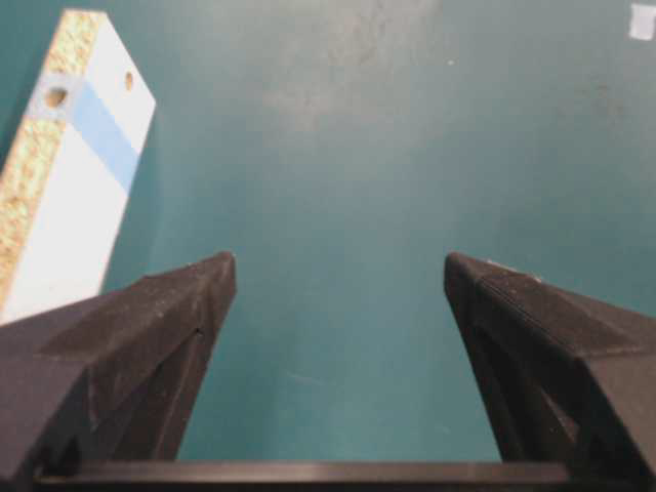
How far into the scene is the spot at pixel column 274, row 315, counting from the camera (cm)? Tell me briefly. The camera is 23.4 centimeters from the spot at pixel column 274, row 315.
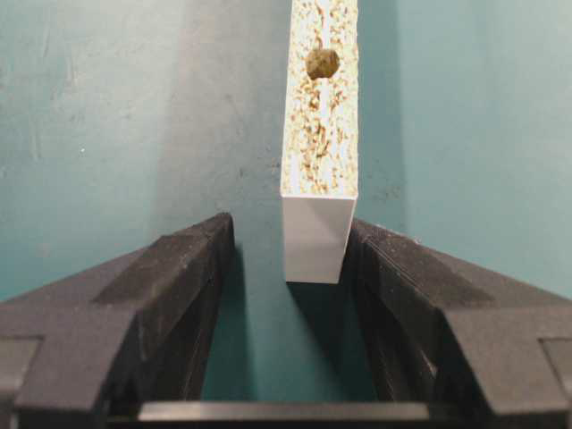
How far into the scene is the spot at pixel column 28, row 241, counting from the camera (cm)? Tell me briefly. The camera is 16.4 centimeters from the spot at pixel column 28, row 241.
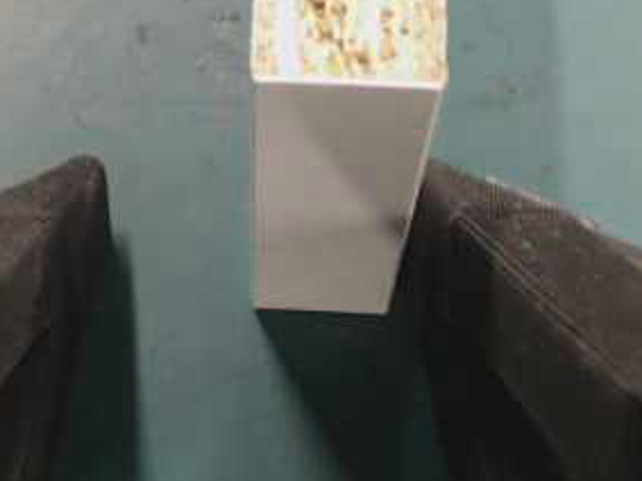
How far into the scene is the spot at pixel column 7, row 139, counting from the camera (cm)? Tell me briefly. The camera is 16.5 centimeters from the spot at pixel column 7, row 139.
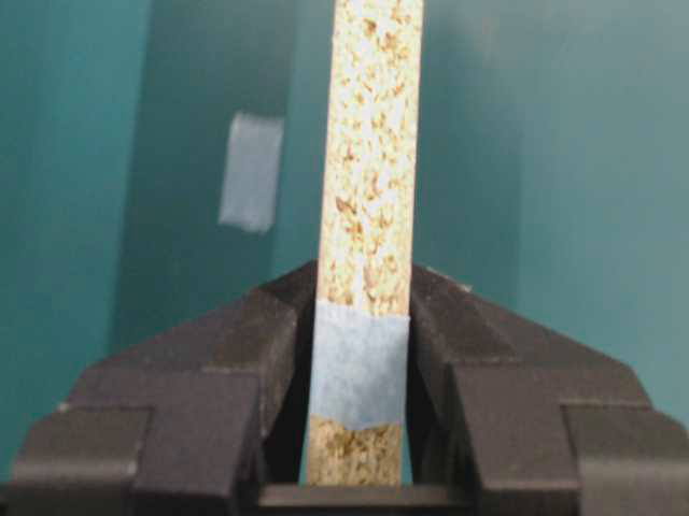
How far into the scene is the spot at pixel column 180, row 71, counting from the camera (cm)? Tell me briefly. The camera is 23.1 centimeters from the spot at pixel column 180, row 71.
